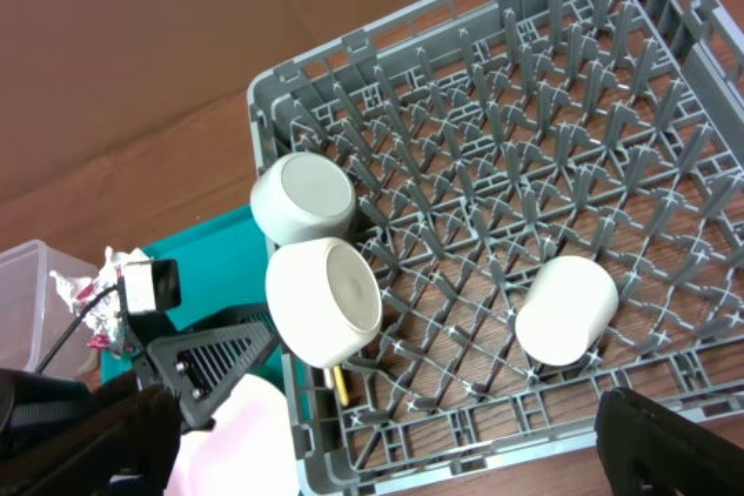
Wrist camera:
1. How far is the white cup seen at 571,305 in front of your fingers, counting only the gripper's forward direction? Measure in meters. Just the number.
0.225
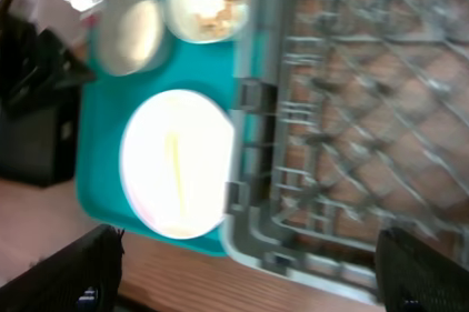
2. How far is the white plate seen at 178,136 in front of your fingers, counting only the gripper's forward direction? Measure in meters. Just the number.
0.345
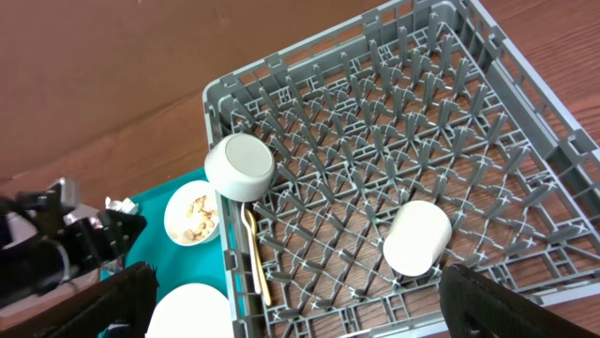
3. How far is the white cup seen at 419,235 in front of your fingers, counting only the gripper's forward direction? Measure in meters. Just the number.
0.216
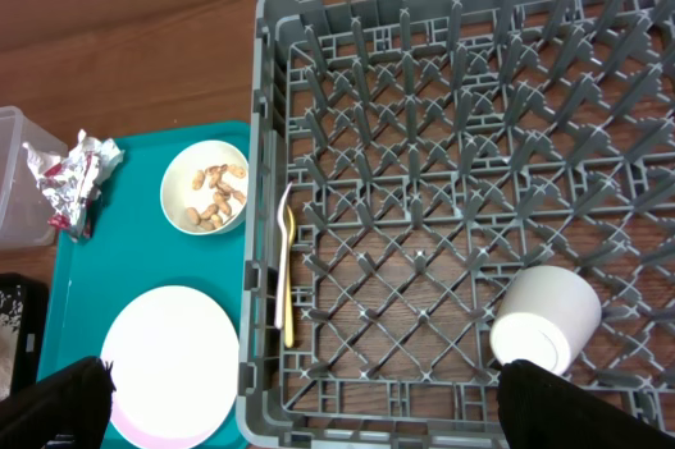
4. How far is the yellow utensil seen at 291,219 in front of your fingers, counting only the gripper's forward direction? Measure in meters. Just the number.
0.354
